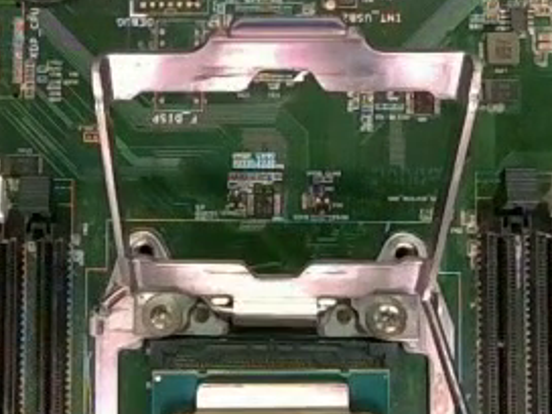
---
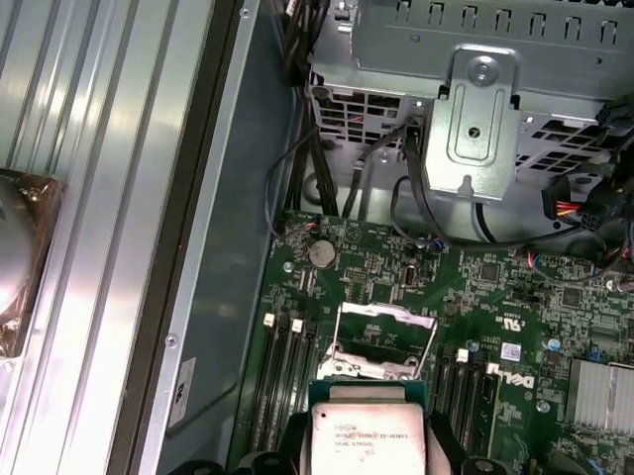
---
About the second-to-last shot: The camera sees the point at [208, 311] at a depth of 0.17 m.
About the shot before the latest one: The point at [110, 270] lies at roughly 0.17 m from the camera.
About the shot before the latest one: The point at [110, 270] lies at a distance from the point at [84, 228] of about 0.01 m.
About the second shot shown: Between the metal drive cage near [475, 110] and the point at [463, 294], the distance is 0.13 m.
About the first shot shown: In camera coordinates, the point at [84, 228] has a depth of 0.17 m.
